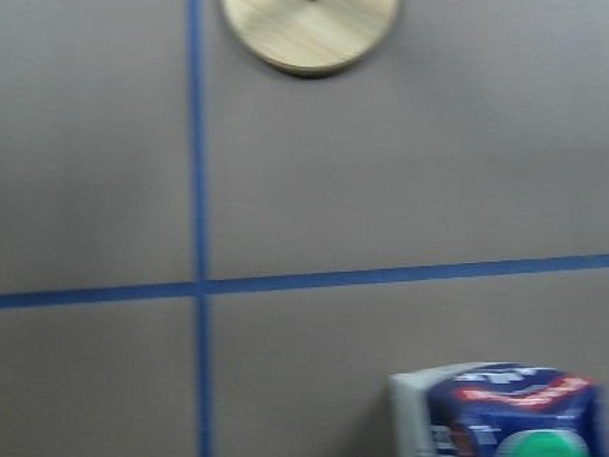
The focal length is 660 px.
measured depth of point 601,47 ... 47.0 centimetres
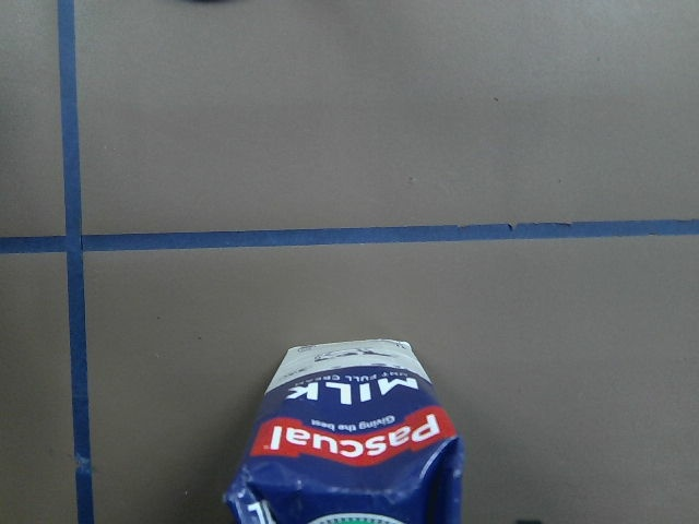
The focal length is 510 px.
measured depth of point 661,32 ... 31.2 centimetres
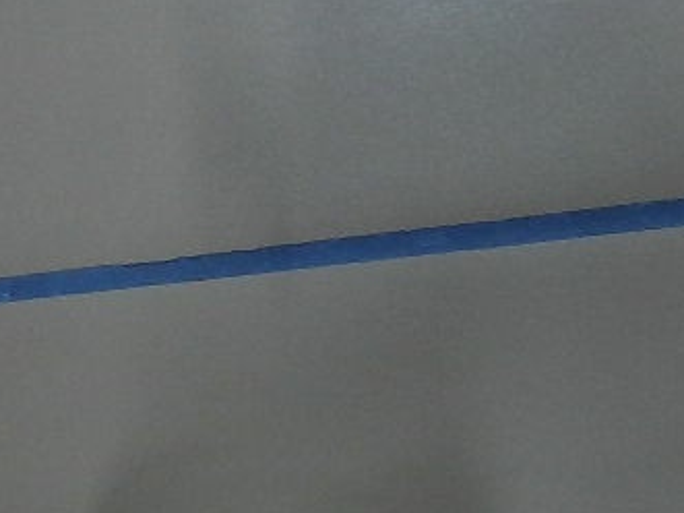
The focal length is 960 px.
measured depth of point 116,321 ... 37.0 centimetres
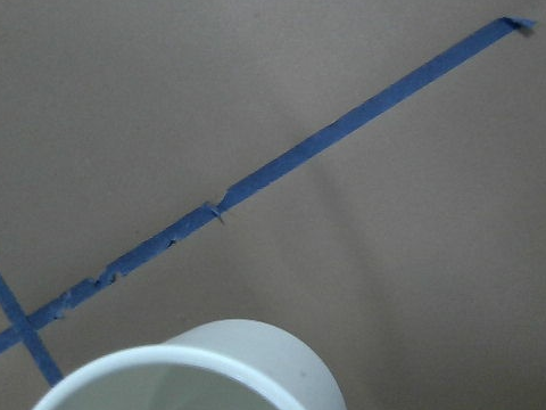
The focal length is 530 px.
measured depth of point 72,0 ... 29.1 centimetres
